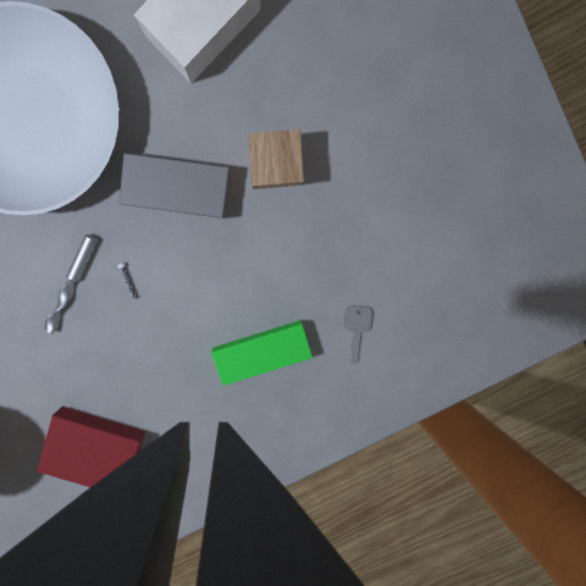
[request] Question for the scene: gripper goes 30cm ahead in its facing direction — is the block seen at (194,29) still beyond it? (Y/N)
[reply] N
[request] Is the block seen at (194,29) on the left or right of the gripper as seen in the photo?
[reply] left
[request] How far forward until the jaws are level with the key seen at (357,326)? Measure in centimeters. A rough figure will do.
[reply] approx. 28cm
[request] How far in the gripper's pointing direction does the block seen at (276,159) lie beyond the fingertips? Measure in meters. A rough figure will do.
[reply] approx. 0.25m
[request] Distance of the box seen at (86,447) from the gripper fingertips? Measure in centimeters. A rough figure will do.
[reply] approx. 31cm
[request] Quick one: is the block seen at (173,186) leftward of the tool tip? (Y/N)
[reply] Y
